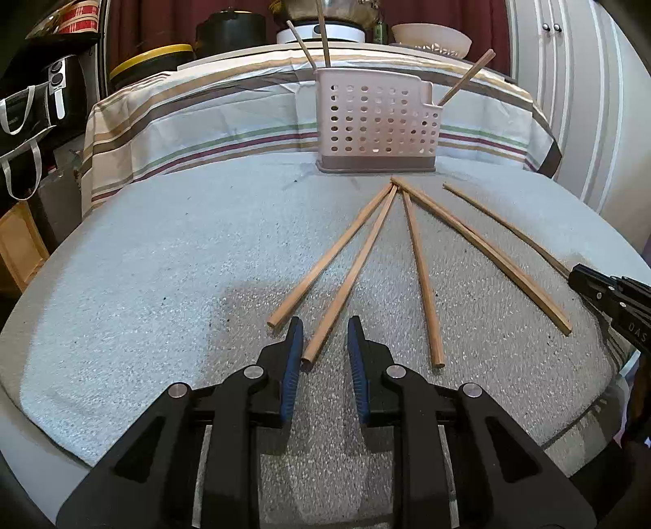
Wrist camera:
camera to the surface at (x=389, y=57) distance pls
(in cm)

38.8 centimetres.

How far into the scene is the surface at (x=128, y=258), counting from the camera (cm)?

18.6 centimetres.

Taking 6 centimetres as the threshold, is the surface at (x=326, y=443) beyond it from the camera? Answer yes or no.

Yes.

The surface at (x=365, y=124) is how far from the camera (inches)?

11.6 inches.

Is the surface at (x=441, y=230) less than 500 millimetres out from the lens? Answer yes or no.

Yes.

